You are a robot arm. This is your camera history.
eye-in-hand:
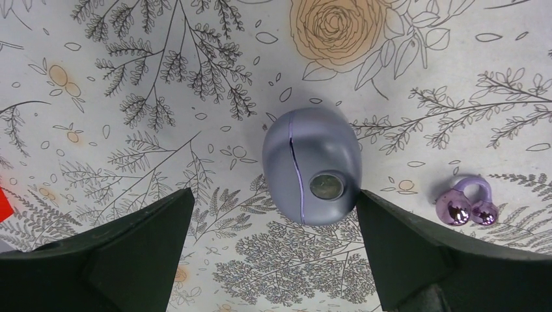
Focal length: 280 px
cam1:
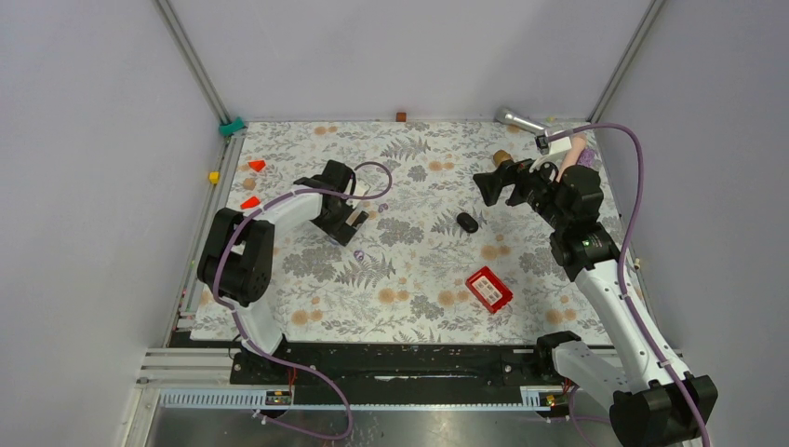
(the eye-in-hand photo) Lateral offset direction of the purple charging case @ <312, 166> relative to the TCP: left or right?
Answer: right
